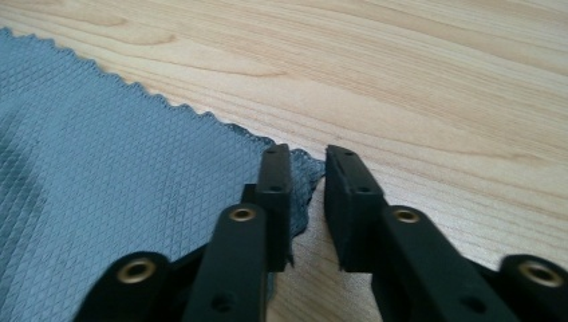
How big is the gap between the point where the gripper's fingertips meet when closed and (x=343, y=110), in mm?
39

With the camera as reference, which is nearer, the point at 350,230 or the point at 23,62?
the point at 350,230

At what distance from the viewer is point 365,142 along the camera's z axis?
12.3cm

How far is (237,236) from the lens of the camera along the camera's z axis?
0.208ft

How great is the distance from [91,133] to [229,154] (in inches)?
2.16

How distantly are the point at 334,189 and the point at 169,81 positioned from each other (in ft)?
0.33

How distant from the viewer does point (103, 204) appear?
9.4cm

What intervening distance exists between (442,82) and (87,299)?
0.15 metres

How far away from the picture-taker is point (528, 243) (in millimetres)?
103

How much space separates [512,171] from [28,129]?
190mm

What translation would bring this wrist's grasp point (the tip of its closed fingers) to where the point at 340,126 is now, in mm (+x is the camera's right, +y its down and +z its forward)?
(16, -21, 14)

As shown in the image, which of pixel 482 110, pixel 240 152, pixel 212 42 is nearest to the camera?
pixel 240 152

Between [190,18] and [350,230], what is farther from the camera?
[190,18]

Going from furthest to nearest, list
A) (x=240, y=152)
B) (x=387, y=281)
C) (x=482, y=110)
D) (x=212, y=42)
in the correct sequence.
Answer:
1. (x=212, y=42)
2. (x=482, y=110)
3. (x=240, y=152)
4. (x=387, y=281)

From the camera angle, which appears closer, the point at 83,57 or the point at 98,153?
the point at 98,153

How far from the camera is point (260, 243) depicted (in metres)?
0.06

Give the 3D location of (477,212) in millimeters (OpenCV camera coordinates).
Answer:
(72, 19, 108)

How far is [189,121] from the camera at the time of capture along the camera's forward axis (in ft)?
0.36

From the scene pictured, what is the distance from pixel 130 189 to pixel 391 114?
10.8 centimetres

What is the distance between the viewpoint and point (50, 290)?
81mm

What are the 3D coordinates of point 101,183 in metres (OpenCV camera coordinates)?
(-0.061, 0.007, 0.097)

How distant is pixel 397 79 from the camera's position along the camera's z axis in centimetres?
13.9

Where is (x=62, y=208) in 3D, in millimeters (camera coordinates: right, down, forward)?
(-71, 15, 93)

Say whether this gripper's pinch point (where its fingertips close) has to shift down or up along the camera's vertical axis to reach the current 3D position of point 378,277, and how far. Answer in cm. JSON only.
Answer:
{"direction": "down", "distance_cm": 2.3}

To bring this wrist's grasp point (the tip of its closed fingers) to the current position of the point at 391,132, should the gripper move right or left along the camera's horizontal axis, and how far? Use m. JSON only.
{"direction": "right", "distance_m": 0.038}

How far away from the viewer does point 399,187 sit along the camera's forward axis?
0.372 feet

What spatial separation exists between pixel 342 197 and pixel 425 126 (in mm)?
70
